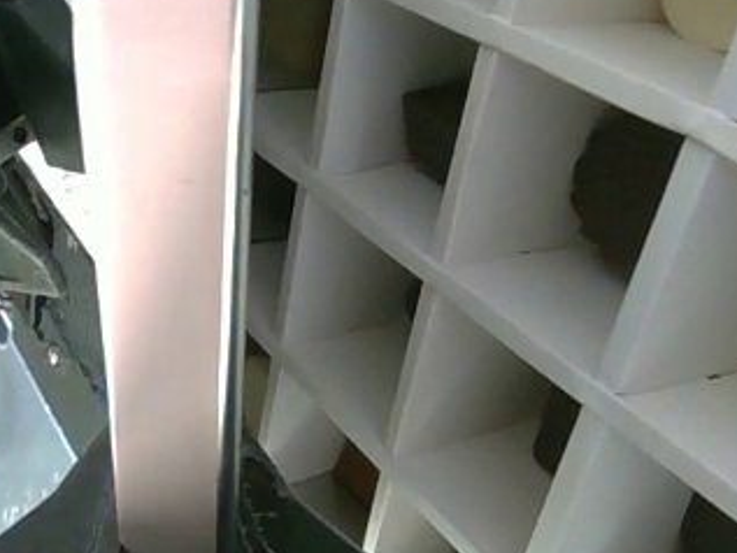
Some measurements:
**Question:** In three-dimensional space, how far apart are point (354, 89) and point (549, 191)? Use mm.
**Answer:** 47

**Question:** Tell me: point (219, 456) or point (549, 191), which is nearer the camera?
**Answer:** point (219, 456)

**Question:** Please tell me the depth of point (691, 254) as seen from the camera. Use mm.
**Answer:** 153

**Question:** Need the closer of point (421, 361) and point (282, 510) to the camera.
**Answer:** point (282, 510)

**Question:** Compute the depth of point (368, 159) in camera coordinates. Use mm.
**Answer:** 226

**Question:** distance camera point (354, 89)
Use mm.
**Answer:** 214

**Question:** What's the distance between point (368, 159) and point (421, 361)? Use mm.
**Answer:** 56

